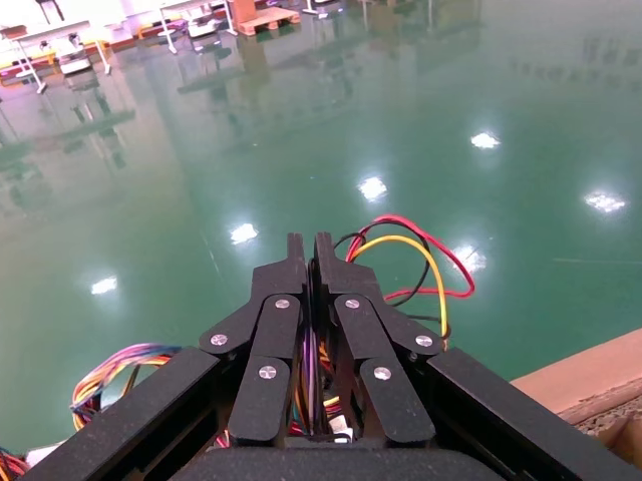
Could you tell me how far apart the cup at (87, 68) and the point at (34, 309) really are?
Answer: I can't find the cup in this picture.
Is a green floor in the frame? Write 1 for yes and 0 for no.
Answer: 1
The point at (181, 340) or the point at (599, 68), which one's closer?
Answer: Should be the point at (181, 340).
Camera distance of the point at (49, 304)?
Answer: That's 2.14 m.
